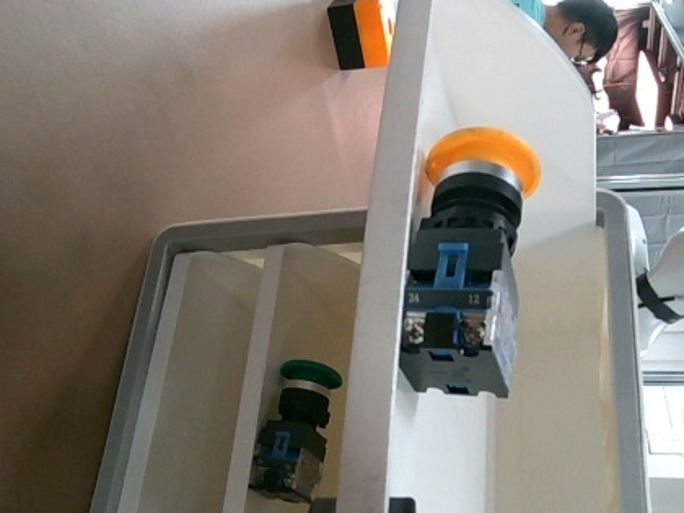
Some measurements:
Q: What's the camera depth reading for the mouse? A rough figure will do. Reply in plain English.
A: I can't answer that: there isn't a mouse in the photo.
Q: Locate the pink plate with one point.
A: I don't see a pink plate.
